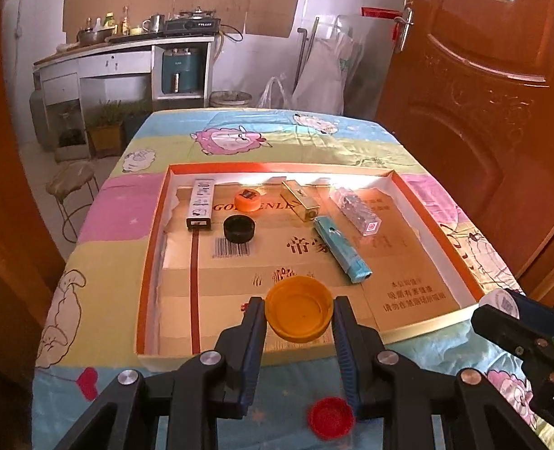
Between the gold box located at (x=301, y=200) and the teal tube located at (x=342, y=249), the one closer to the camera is the teal tube.
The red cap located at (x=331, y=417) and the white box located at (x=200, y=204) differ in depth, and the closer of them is the red cap.
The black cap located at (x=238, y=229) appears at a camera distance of ten inches.
